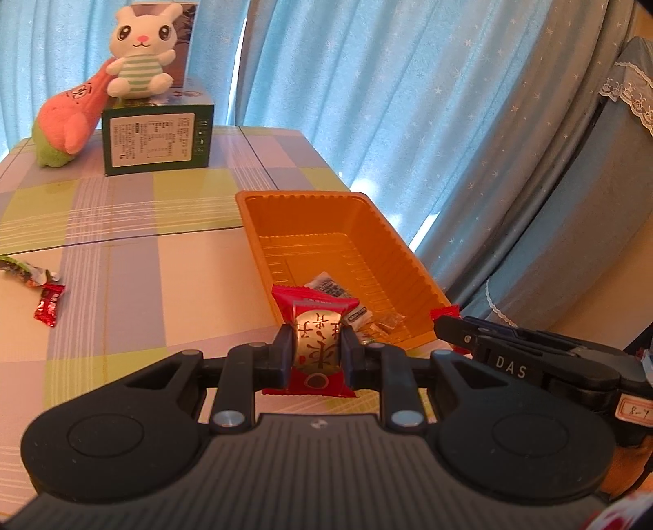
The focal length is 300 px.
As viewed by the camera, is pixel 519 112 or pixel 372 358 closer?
pixel 372 358

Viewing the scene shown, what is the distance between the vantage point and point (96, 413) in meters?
0.05

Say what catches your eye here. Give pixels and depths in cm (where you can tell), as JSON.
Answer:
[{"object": "gold round label", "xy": [316, 342], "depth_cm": 13.7}, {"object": "orange tray", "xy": [261, 248]}, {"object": "pink plush", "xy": [67, 118]}, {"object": "white bunny plush", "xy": [141, 49], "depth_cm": 35.2}, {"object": "green box", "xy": [157, 138], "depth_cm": 45.2}, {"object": "green wrapper", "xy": [18, 270]}]

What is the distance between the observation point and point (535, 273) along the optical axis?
973 mm

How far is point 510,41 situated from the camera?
622 millimetres

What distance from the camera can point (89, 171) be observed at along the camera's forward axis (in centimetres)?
44.0

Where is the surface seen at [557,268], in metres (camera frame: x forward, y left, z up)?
(0.917, -0.926, -0.041)

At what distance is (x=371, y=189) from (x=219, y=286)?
799 mm

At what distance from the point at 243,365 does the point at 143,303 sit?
0.959 feet

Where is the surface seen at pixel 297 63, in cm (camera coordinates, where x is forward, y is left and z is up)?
(72.0, 5.9, 53.6)

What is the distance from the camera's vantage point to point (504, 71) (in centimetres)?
69.0

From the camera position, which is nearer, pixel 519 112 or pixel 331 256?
pixel 331 256

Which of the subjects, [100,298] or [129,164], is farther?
[129,164]

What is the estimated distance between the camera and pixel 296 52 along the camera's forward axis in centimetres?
69.9

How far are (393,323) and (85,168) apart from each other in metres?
0.60

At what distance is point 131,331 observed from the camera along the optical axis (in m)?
0.28

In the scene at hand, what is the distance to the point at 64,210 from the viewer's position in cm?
35.7

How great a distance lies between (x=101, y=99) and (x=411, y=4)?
78.3 centimetres
